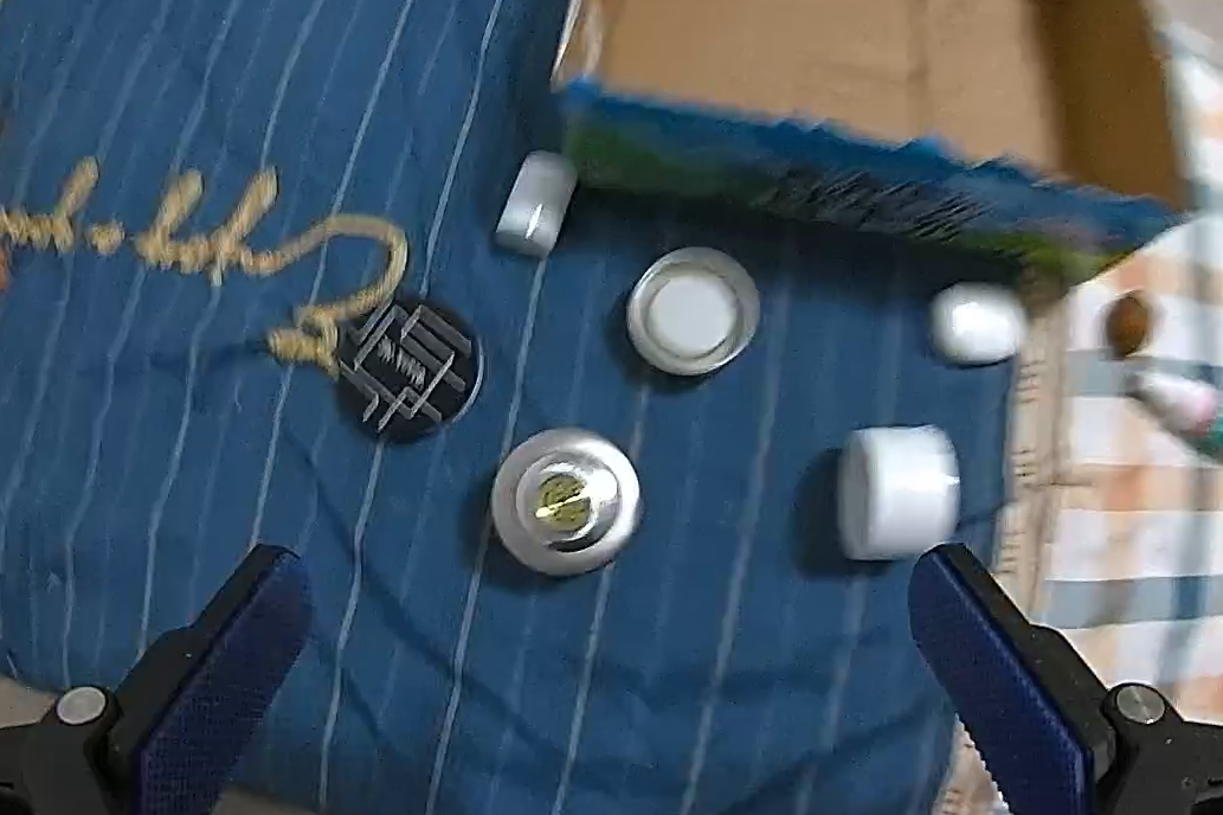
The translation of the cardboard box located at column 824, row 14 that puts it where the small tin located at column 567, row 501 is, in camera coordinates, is 7.1 in left, 12.5 in down and 5.3 in back.
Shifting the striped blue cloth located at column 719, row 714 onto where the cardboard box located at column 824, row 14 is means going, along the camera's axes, 3.9 in right, 17.5 in up and 4.9 in forward.
